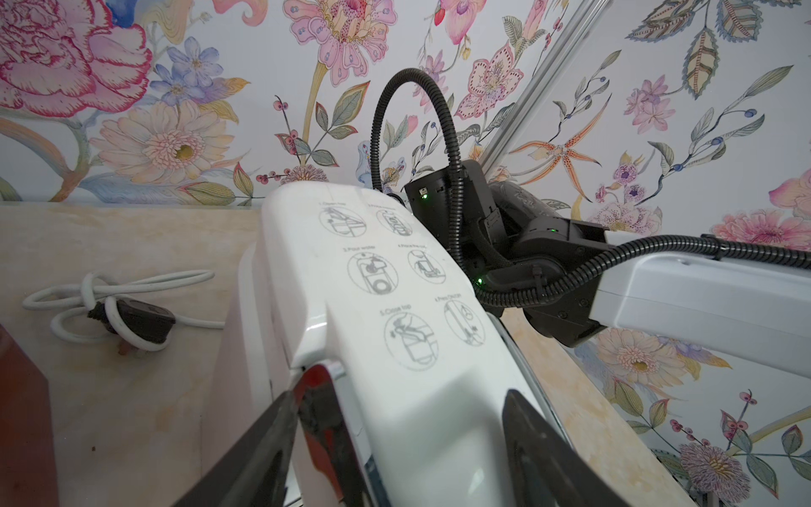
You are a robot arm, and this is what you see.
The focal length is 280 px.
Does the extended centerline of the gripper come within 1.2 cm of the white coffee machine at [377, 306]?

nope

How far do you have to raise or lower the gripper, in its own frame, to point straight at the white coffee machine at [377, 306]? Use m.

0.020 m up

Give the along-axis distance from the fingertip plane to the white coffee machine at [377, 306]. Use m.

about 0.025 m

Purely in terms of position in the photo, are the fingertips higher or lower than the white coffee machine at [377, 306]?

lower

